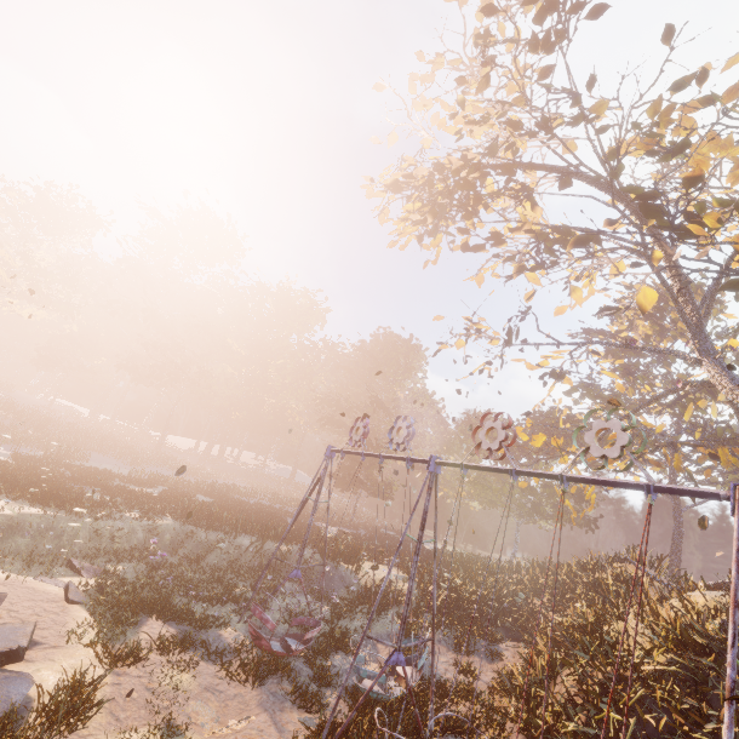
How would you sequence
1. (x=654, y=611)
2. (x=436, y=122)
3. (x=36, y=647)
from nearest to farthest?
(x=36, y=647)
(x=654, y=611)
(x=436, y=122)

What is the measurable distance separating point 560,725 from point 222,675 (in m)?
8.65

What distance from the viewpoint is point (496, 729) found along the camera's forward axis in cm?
996

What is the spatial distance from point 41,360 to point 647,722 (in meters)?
71.1

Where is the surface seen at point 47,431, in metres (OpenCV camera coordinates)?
(-32.62, 6.30, 39.76)

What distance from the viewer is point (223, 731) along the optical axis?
26.0ft

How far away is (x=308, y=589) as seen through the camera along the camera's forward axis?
59.1 feet

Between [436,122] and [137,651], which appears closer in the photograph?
[137,651]

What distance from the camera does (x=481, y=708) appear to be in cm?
1055

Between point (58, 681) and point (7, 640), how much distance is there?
74.1 inches

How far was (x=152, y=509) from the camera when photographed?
20495 millimetres

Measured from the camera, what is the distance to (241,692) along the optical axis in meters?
9.54

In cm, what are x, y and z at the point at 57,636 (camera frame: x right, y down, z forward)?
(-736, 629, 931)

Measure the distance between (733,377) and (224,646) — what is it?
773 inches

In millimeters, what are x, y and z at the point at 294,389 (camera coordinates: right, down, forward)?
(-12441, 3291, 65115)

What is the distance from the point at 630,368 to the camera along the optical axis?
44.4 m

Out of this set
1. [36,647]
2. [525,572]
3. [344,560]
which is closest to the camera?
[36,647]

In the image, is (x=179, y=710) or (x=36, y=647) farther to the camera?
(x=36, y=647)

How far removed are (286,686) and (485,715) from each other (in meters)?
5.47

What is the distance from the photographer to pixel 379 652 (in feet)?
44.4

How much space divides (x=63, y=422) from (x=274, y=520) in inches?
1407

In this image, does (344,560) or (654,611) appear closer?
(654,611)

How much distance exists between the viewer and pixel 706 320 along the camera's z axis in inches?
646
